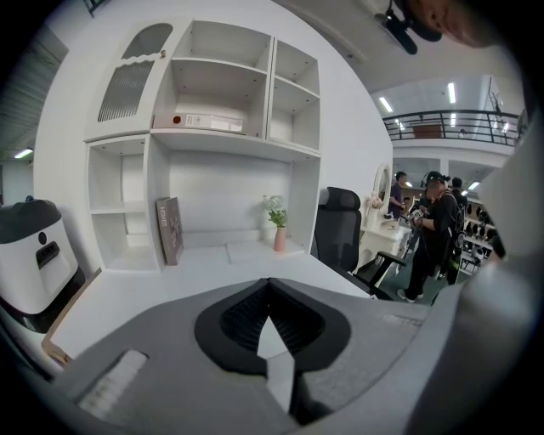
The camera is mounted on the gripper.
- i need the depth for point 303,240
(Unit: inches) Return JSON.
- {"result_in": 28.4}
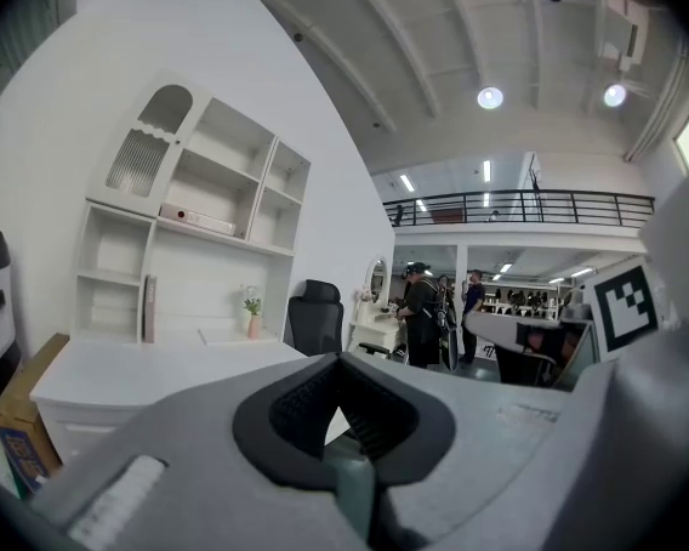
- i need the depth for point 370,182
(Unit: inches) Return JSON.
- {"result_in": 86.1}
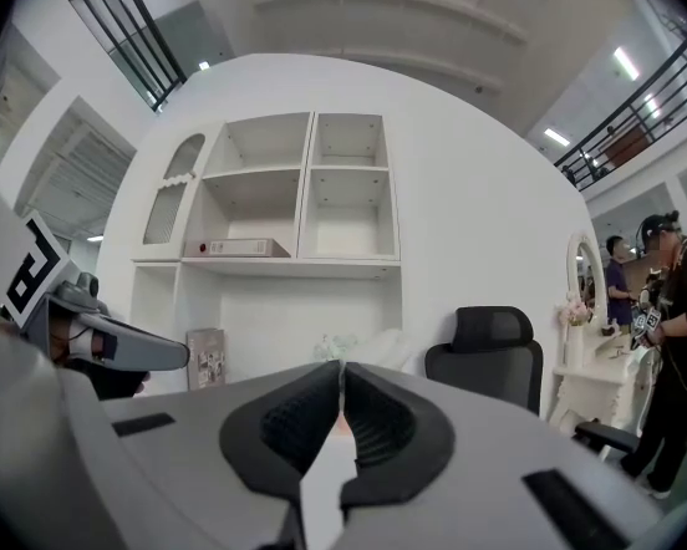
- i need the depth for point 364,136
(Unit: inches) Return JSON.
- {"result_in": 28.8}
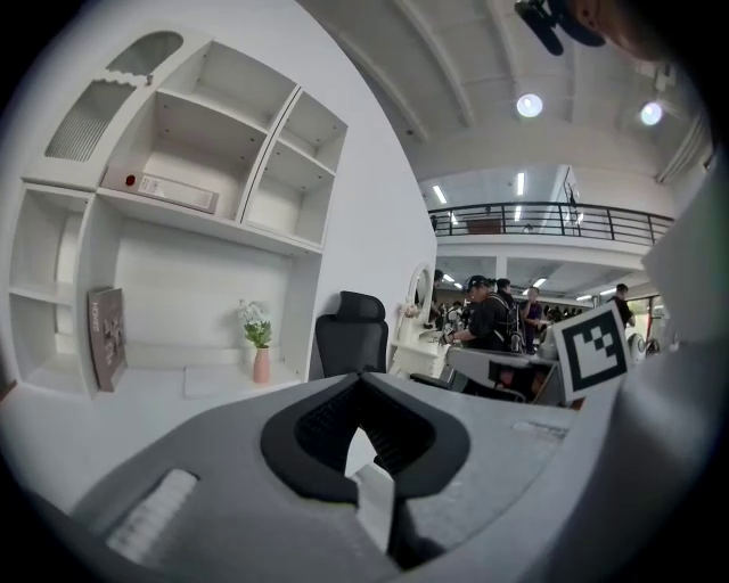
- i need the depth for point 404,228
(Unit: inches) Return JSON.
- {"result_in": 62.5}
